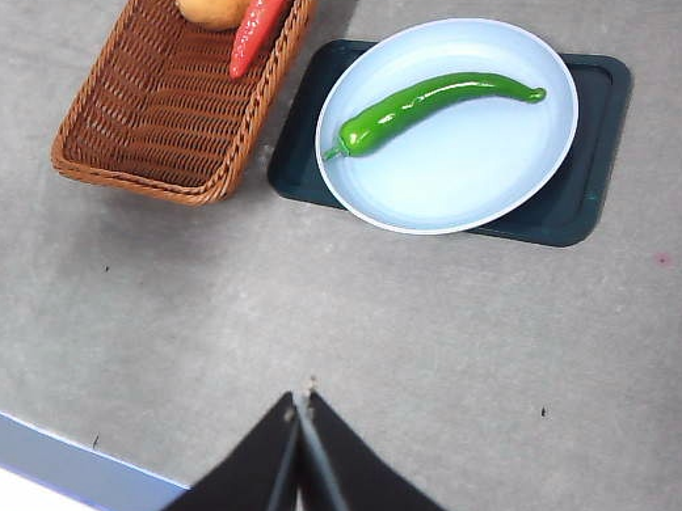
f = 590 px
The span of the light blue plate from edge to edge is 19.4 centimeters.
